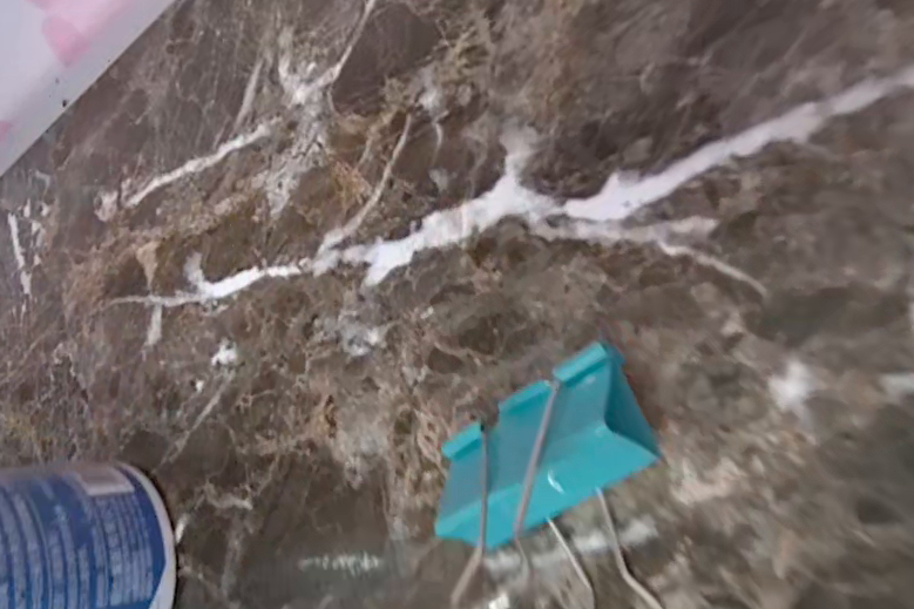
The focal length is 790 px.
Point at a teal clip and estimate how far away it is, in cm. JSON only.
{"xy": [588, 413], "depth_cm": 16.4}
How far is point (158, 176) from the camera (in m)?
0.286
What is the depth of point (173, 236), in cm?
28.0
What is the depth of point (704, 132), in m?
0.169
